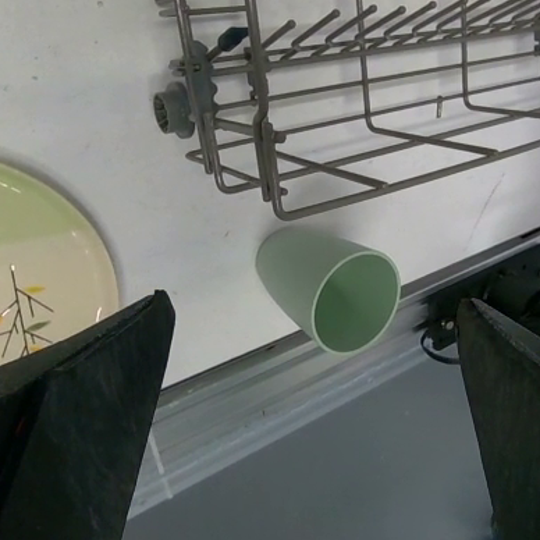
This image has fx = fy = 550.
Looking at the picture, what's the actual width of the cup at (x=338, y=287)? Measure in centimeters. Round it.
7 centimeters.
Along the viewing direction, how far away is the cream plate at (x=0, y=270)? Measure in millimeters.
333 millimeters.
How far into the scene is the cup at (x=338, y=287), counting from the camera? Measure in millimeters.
438 millimeters.
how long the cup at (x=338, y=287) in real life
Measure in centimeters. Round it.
11 centimeters.
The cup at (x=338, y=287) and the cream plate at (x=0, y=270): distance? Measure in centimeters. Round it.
23 centimeters.
